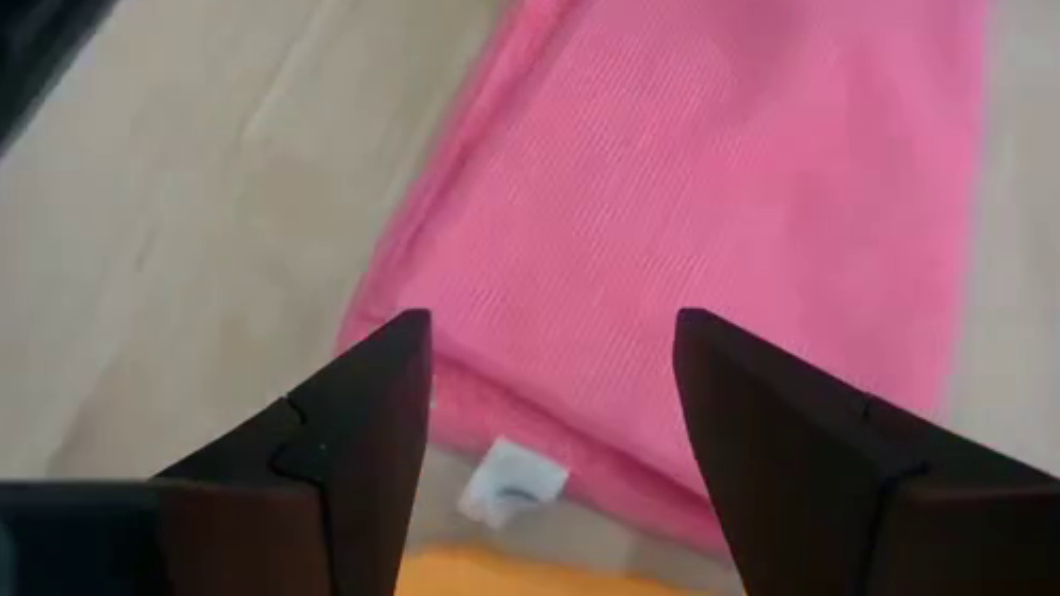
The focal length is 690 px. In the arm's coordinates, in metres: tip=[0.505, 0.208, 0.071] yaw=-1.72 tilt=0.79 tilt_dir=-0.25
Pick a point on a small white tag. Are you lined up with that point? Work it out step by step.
Small white tag: pixel (516, 482)
Where the gripper would land, going straight down: (510, 409)
Offset right in the picture ~ 0.002 m
Offset up in the picture ~ -0.018 m
Picture right, in the arm's axes = (cos(yaw), sin(yaw)) = (cos(-1.72), sin(-1.72)) = (-0.149, -0.989)
Picture up, in the arm's axes = (-sin(yaw), cos(yaw)) = (0.989, -0.149)
Move = offset right * picture right + offset up * picture up = 0.002 * (-0.149, -0.989) + (-0.018) * (0.989, -0.149) = (-0.018, 0.001) m
New position = tip + move = (0.505, 0.208) + (-0.018, 0.001) = (0.487, 0.209) m
Length of the move = sqrt((-0.018)**2 + 0.001**2) = 0.018 m
Lined up (within 0.02 m)? 0.018 < 0.02, so yes
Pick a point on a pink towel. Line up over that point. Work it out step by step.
Pink towel: pixel (709, 139)
Where the gripper would land, going straight down: (510, 409)
Offset right in the picture ~ 0.062 m
Offset up in the picture ~ 0.082 m
Picture right, in the arm's axes = (cos(yaw), sin(yaw)) = (cos(-1.72), sin(-1.72)) = (-0.149, -0.989)
Picture up, in the arm's axes = (-sin(yaw), cos(yaw)) = (0.989, -0.149)
Move = offset right * picture right + offset up * picture up = 0.062 * (-0.149, -0.989) + 0.082 * (0.989, -0.149) = (0.072, -0.074) m
New position = tip + move = (0.505, 0.208) + (0.072, -0.074) = (0.577, 0.134) m
Length of the move = sqrt(0.072**2 + (-0.074)**2) = 0.103 m
Lined up before the move (within 0.02 m)? 0.103 >= 0.02, so no
